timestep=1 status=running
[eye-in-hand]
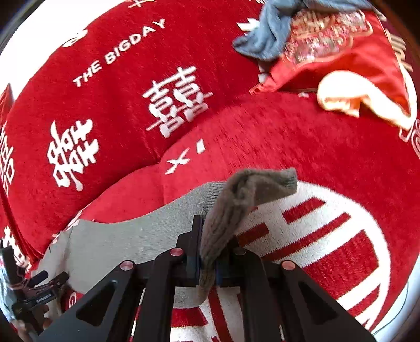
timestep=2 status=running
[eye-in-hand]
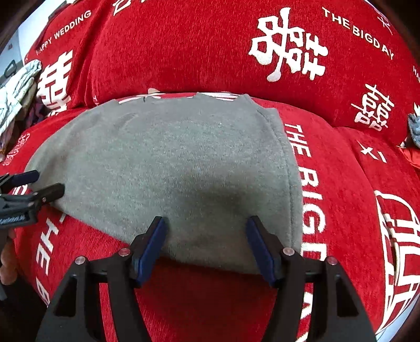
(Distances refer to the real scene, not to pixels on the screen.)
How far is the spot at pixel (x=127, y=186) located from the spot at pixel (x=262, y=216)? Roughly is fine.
12cm.

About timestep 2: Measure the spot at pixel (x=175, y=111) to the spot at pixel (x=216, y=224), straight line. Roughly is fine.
19cm.

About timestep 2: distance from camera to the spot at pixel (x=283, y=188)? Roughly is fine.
12cm.

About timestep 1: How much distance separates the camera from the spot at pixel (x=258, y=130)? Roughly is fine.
24cm.

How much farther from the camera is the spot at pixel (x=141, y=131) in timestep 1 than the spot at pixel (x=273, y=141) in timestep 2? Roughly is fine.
22cm.

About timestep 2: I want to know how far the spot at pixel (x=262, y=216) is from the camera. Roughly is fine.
11cm.

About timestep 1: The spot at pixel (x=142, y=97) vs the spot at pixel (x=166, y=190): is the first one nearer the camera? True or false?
False.

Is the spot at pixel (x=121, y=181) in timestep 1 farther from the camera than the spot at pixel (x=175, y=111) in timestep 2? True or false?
True.

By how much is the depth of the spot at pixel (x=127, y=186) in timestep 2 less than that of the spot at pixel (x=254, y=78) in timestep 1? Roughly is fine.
26cm.

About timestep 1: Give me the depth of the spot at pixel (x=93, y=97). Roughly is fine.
31cm.

